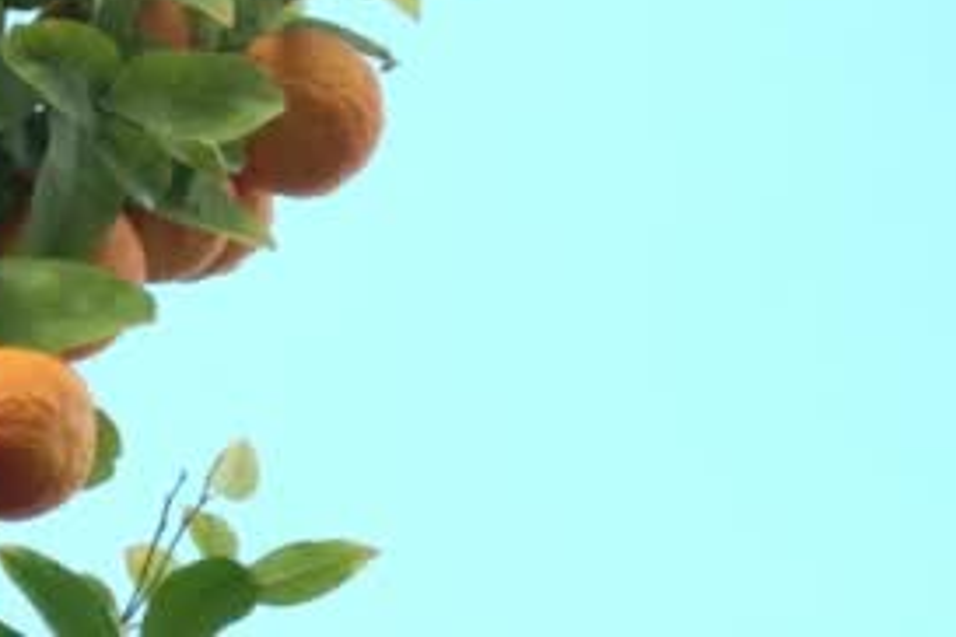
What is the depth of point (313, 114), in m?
3.990
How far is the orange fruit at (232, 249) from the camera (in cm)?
402.1
